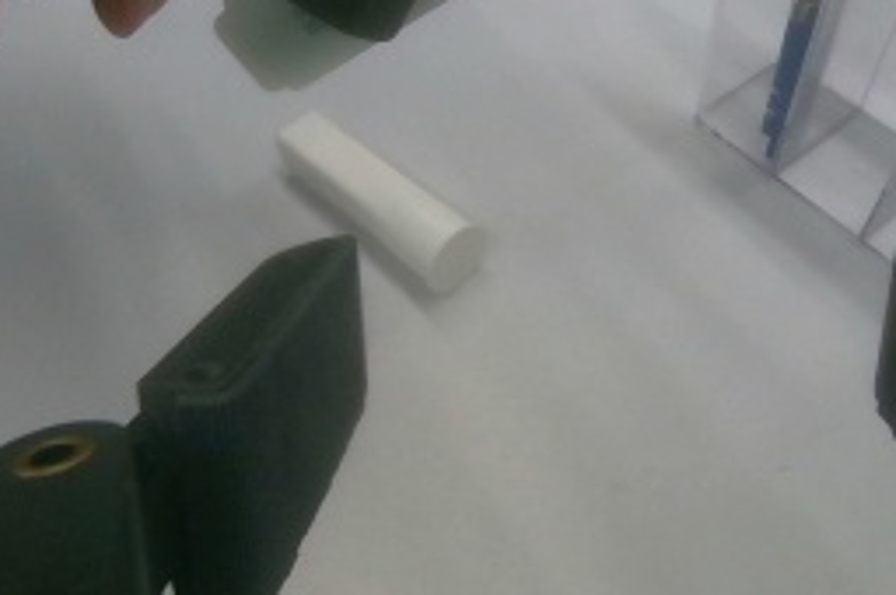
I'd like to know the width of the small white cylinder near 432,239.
2.1 centimeters
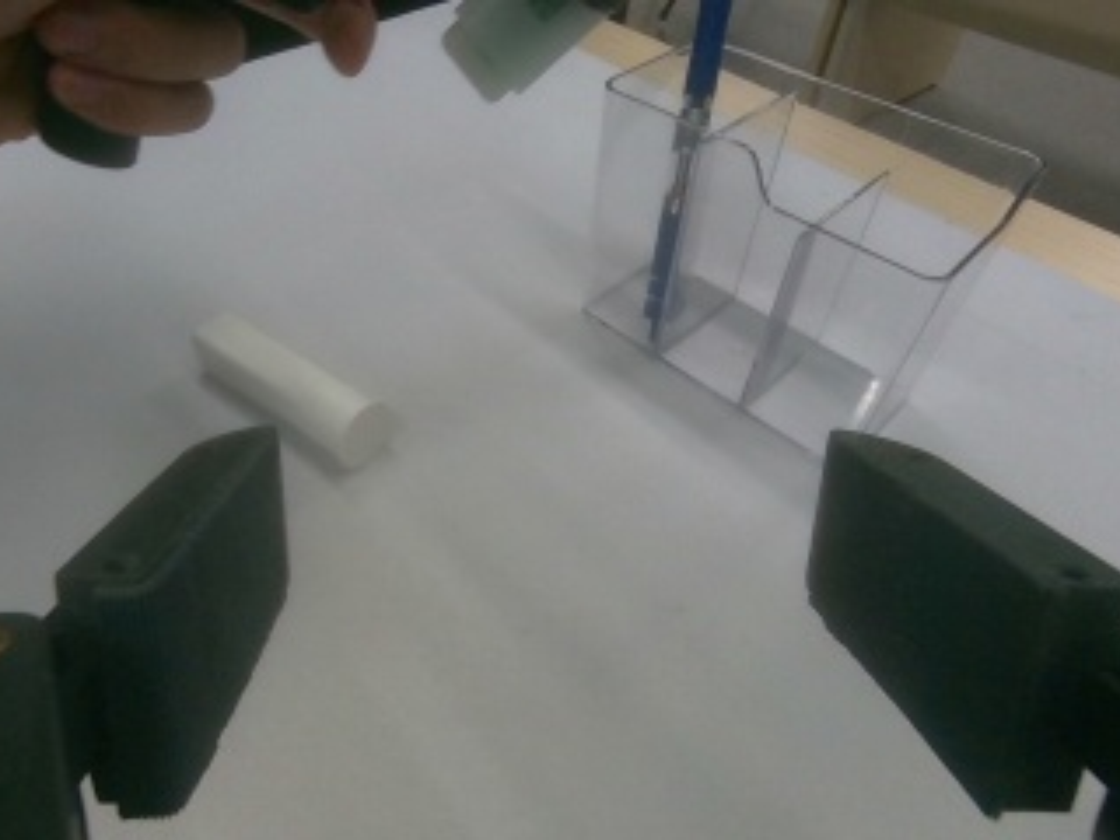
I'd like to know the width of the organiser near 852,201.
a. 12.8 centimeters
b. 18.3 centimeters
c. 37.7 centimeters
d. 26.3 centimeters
a. 12.8 centimeters
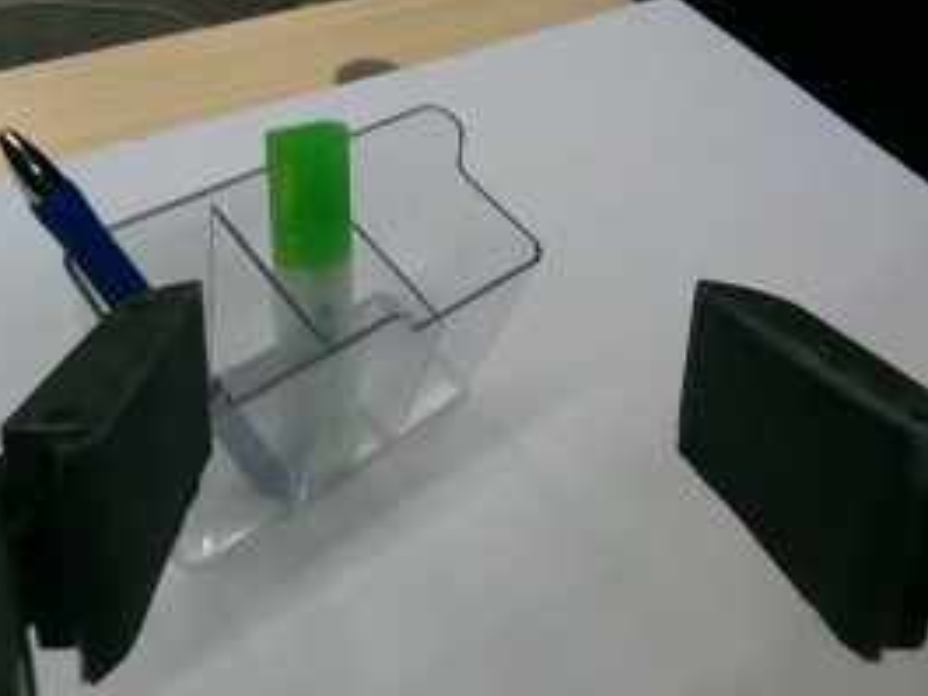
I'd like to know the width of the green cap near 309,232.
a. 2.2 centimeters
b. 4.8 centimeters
a. 2.2 centimeters
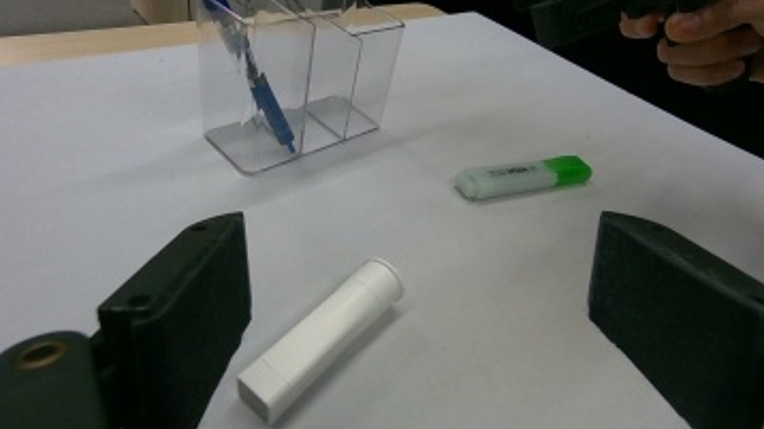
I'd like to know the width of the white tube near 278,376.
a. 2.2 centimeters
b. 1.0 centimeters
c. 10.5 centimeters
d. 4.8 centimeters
a. 2.2 centimeters
